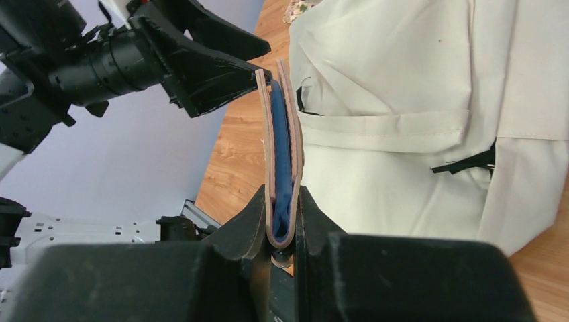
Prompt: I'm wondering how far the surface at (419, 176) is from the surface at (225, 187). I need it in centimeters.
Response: 50.2 cm

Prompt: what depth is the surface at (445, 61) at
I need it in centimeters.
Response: 28.7 cm

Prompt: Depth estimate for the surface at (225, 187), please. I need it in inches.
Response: 27.6 in

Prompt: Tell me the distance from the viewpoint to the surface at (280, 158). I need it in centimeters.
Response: 10.9 cm

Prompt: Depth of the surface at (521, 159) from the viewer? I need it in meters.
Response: 0.245 m

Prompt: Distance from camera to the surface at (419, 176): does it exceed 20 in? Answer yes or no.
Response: No

